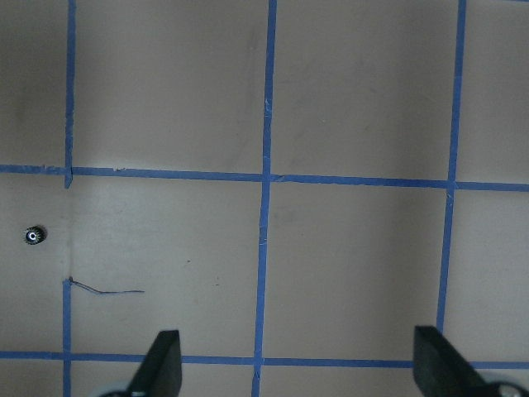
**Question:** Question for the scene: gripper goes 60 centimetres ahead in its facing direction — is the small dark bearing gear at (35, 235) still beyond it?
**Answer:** no

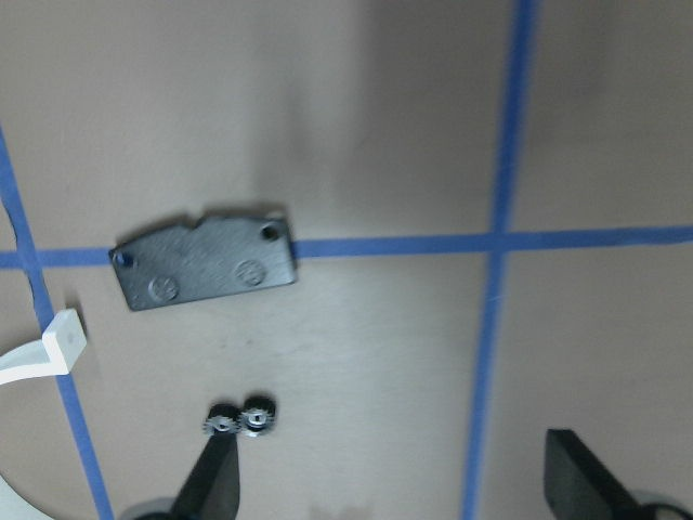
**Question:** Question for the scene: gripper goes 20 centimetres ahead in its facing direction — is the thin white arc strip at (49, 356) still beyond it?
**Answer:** no

